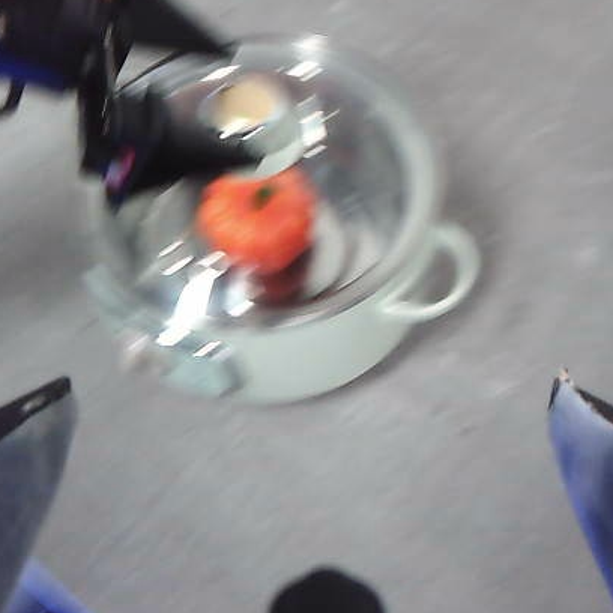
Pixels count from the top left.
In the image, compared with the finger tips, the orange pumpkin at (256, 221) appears higher.
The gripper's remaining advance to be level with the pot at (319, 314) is 23 cm.
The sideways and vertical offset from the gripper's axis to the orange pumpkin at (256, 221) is 4 cm to the left and 7 cm down.
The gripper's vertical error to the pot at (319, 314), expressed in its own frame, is 9 cm down.
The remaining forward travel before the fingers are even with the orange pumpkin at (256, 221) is 32 cm.
